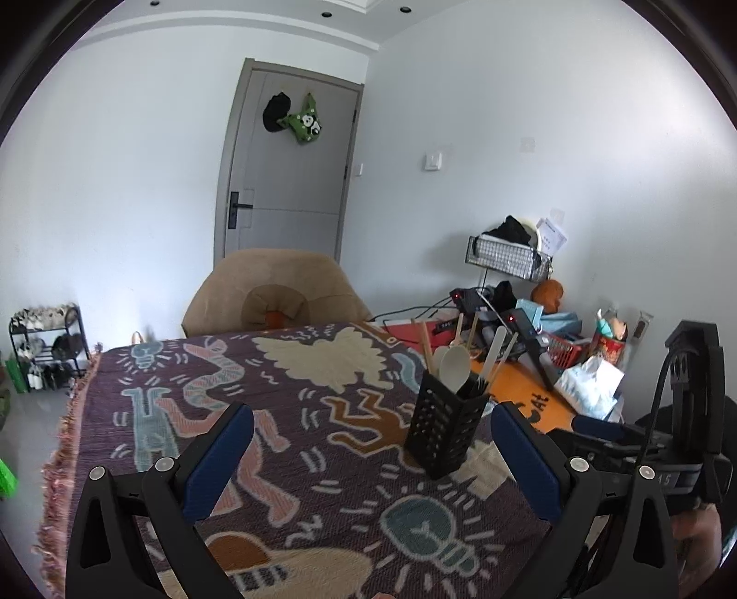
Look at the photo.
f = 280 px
estimated depth of point <185, 290>:
1.5 m.
how much farther point <443, 258> is than point <218, 328>:
0.4 m.
dist point <437, 276> to point <218, 328>:
0.9 m.
point <212, 132> depth estimate:
1.2 m.
point <149, 285> distance from lens:
1.3 m.
